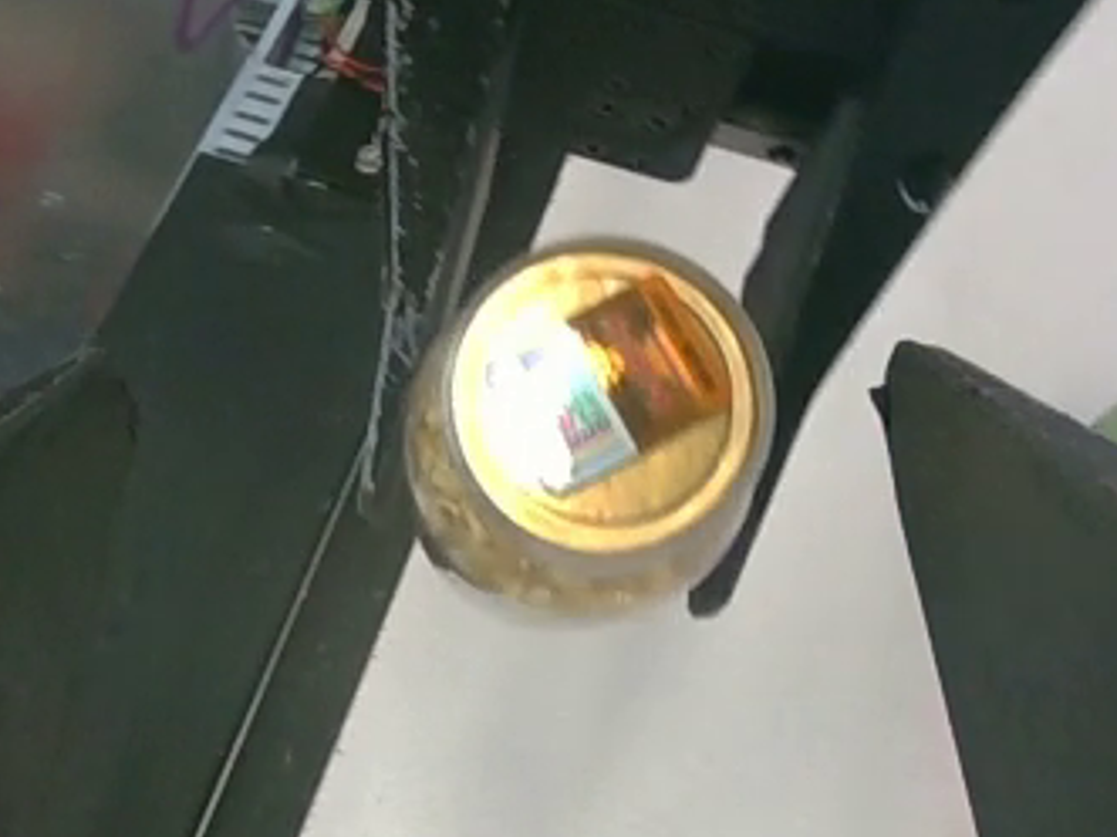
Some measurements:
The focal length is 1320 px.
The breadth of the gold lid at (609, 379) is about 3.7 centimetres.
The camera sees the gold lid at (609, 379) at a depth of 15.0 centimetres.
